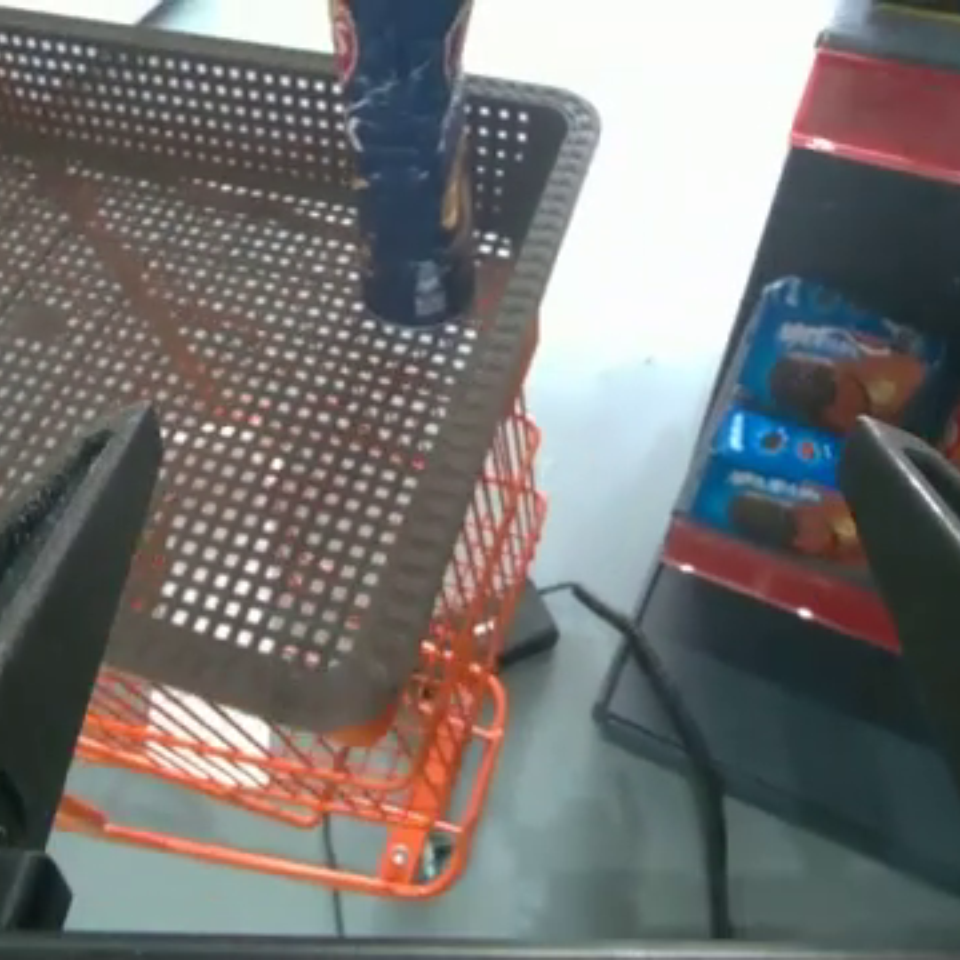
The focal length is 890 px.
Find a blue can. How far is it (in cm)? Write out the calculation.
Location: (420, 244)
Edges: (354, 163), (469, 161)
Apparent size = sqrt((469 - 354)**2 + (163 - 161)**2) = 115 px
Actual size ~ 5.4 cm
Distance from the camera = focal length * actual size / apparent size = 890 * 5.4 / 115 = 41.8 cm
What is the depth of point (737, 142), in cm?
164.8
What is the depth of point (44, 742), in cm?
9.1
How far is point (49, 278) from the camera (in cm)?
52.2
